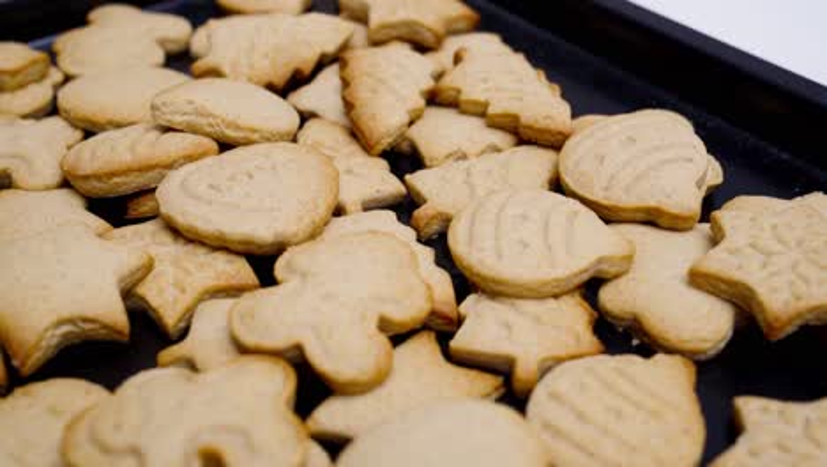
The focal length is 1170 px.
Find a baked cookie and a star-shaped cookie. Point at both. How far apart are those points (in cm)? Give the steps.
Baked cookie: at (338, 308), depth: about 30.2 cm
Star-shaped cookie: at (402, 391), depth: about 29.5 cm
Gap in the image plane: about 2.6 cm
Depth gap = 30.2 - 29.5 = 0.7 cm
Straight-line distance = sqrt(gap in the image plane^2 + depth gap^2) = sqrt(2.6^2 + 0.7^2) = 2.7 cm
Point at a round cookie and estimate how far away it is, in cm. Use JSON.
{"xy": [534, 244], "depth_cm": 32.0}
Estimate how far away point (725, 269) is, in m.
0.31
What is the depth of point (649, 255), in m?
0.33
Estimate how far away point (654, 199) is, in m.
0.34
